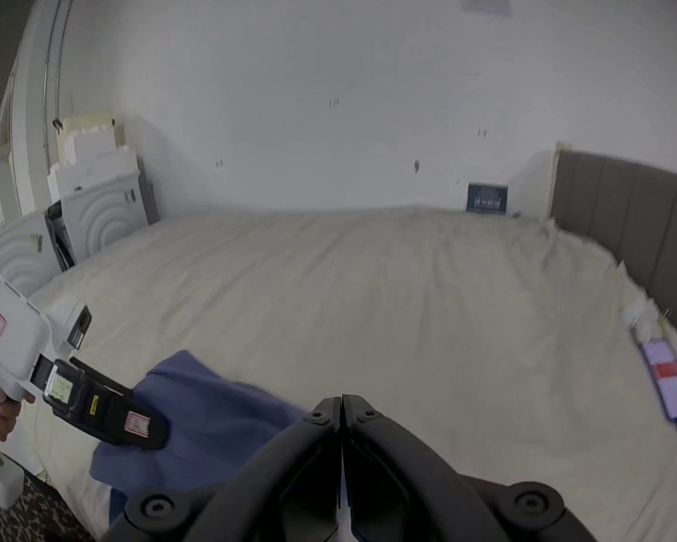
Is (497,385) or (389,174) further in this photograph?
(389,174)

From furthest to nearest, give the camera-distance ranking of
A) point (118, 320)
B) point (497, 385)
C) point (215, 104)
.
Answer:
point (215, 104) > point (118, 320) > point (497, 385)

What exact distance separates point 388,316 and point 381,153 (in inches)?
33.02

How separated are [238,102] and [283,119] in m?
0.273

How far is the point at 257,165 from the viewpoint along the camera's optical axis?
3.865ft

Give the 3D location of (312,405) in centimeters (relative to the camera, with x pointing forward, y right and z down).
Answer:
(27.4, -3.0, 15.2)

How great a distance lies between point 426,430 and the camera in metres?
0.231

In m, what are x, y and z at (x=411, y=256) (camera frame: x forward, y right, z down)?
(0.587, 0.167, -0.034)

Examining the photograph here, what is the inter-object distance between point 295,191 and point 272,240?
0.511 metres

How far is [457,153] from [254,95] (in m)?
0.940

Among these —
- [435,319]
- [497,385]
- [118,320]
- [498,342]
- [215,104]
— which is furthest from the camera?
[215,104]

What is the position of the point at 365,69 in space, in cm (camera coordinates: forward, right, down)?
(87.0, 10.3, -82.4)

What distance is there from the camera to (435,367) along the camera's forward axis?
11.97 inches

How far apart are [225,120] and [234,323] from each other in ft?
3.802

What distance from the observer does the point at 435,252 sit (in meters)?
0.597

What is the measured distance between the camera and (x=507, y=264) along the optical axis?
0.512m

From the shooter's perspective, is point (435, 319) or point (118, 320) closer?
point (435, 319)

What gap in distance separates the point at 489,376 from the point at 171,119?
5.822 ft

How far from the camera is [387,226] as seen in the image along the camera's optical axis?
0.799 m

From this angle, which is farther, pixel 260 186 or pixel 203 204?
pixel 203 204

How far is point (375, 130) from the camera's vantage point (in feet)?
3.227

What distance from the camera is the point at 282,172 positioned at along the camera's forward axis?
116.4 centimetres

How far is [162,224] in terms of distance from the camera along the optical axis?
1177mm
